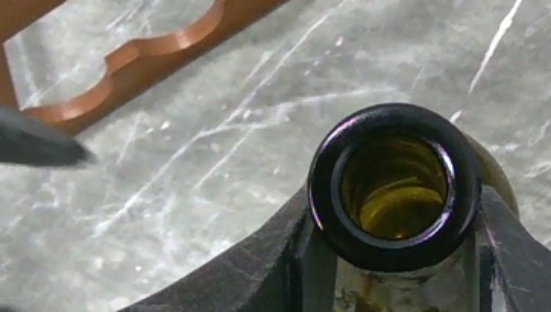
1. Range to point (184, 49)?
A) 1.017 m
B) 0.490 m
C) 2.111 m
B
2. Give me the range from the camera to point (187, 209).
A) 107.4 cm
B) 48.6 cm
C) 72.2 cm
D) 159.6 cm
B
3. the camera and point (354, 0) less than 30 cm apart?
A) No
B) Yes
A
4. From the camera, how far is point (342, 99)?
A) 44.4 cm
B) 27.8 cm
A
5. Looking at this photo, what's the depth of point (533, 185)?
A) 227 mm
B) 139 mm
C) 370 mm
C
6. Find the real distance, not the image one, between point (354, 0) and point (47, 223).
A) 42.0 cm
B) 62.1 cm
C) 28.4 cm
C
